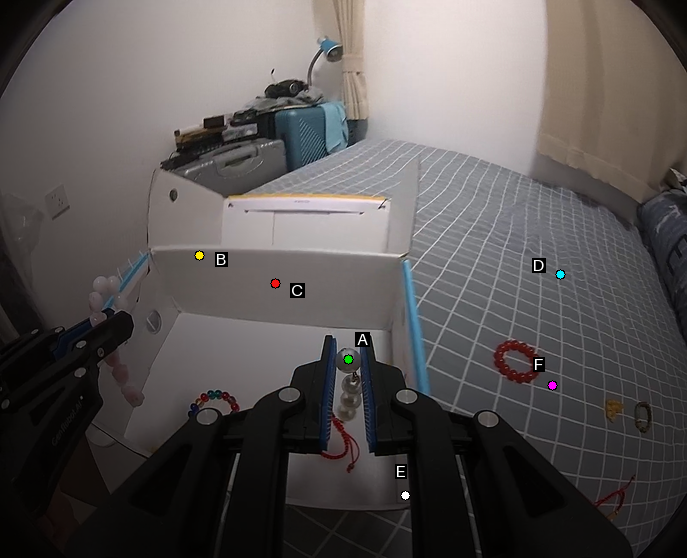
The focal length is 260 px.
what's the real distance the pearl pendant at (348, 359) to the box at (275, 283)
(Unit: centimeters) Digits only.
21.4

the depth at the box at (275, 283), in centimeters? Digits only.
30.6

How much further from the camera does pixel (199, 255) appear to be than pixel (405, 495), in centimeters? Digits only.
11.2

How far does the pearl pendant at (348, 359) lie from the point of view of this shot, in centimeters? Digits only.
11.4

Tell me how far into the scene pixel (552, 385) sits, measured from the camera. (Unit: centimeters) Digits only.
26.2

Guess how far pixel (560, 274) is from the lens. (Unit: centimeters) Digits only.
47.9

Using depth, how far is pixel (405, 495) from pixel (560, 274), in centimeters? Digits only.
57.6

